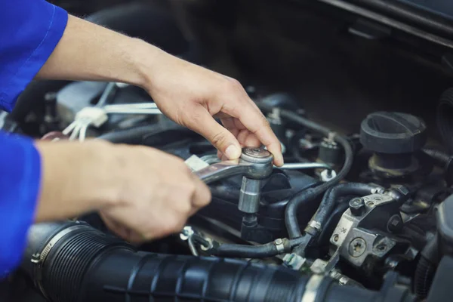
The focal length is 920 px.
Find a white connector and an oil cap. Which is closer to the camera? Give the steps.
White connector: at (92, 116), depth ≈ 111.8 cm
Oil cap: at (392, 133), depth ≈ 98.1 cm
Comparison: 98.1 < 111.8
Closer: oil cap
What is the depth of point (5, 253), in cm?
69.5
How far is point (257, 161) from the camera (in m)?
0.872
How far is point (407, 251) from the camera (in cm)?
86.3
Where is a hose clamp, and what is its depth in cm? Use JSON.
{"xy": [46, 252], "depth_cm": 90.9}
